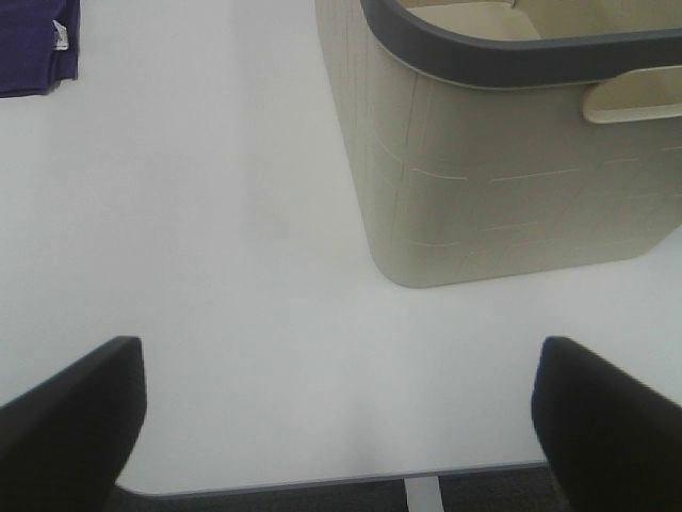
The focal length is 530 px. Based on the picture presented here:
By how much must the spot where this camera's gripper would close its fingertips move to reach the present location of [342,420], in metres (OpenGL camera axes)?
(0.001, -0.082, -0.210)

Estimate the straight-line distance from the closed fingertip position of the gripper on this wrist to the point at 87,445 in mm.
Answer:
52

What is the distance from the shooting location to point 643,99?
23.2cm

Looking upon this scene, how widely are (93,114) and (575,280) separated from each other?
417 mm

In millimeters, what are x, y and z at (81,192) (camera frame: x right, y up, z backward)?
(-203, 35, -421)

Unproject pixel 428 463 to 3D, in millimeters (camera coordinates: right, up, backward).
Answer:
(52, -134, -319)

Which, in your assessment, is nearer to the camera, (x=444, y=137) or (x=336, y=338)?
(x=444, y=137)

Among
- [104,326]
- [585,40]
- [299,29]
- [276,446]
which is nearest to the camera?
[585,40]

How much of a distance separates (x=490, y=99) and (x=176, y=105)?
0.344 meters

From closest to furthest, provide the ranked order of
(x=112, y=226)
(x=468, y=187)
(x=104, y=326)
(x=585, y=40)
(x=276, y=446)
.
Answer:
(x=585, y=40) → (x=468, y=187) → (x=276, y=446) → (x=104, y=326) → (x=112, y=226)

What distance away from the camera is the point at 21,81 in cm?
47.5

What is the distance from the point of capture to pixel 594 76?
0.656ft

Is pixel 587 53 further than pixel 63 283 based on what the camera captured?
No

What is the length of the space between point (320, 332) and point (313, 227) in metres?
0.086

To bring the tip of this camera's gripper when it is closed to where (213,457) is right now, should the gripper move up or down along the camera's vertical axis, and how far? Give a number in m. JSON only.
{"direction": "down", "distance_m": 0.098}

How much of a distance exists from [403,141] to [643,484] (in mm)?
189

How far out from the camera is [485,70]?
19.2 cm

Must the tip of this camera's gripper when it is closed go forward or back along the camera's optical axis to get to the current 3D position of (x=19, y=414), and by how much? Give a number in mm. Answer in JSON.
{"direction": "back", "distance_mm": 37}

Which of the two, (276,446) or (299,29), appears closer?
(276,446)

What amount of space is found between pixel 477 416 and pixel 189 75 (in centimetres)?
38.3

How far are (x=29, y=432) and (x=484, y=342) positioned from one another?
1.049 feet

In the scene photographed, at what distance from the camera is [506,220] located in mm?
303

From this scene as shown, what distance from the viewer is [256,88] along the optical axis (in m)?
0.491

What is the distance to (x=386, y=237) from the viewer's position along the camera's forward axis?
0.340 meters

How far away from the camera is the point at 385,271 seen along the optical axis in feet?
1.250

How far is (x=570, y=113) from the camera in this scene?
22.2cm

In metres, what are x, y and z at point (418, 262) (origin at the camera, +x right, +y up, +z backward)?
(0.050, -0.016, -0.344)
